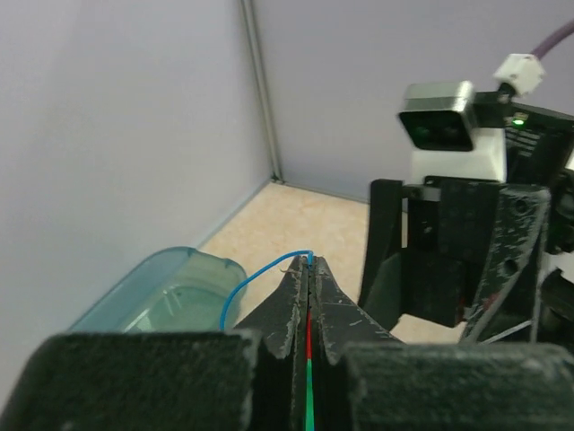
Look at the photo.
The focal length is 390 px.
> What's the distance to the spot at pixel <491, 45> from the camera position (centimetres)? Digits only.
70.5
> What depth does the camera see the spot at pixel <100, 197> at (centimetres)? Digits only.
72.9
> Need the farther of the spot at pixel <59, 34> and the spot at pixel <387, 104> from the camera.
spot at pixel <387, 104>
